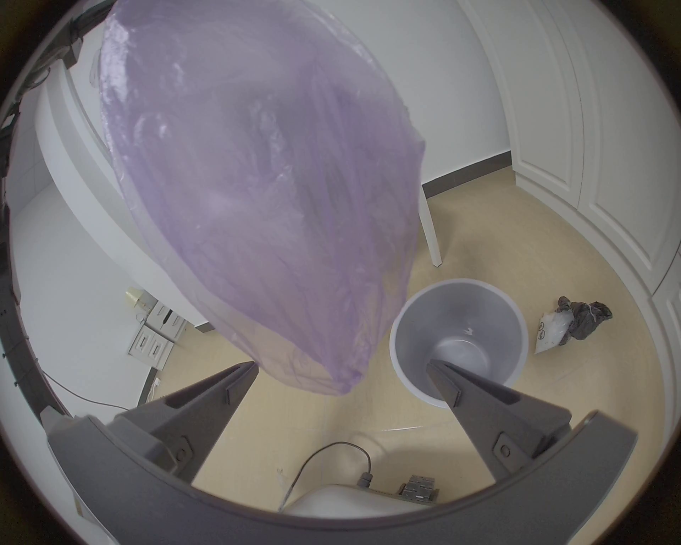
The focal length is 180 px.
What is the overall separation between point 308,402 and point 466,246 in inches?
31.95

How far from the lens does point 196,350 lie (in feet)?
3.972

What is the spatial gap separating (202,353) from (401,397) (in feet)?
4.736

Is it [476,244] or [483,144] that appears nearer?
[476,244]

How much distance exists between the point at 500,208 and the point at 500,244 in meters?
0.235

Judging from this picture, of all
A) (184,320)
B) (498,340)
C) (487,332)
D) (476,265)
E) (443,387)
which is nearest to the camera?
(443,387)

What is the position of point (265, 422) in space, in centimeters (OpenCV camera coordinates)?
(-28.7, 57.2, 55.0)

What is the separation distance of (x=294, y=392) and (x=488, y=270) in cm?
81.0

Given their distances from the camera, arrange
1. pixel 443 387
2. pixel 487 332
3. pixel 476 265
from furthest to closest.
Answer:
pixel 476 265, pixel 487 332, pixel 443 387

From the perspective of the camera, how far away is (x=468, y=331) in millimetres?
399

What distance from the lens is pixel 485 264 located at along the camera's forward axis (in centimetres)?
53.3

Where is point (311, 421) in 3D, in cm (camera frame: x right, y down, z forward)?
(-9.4, 47.9, 48.8)

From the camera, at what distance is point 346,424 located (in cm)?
44.0

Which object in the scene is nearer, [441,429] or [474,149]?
[441,429]

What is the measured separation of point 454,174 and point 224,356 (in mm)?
1732

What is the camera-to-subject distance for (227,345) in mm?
1015

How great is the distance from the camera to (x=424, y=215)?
50.0 centimetres

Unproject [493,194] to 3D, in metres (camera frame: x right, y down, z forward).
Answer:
(0.759, -0.388, 0.700)

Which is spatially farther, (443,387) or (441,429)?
(441,429)

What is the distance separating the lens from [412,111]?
64.6 cm

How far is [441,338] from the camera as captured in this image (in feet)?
1.448

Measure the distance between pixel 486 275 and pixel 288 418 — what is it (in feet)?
2.738

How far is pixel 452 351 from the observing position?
43.0 centimetres
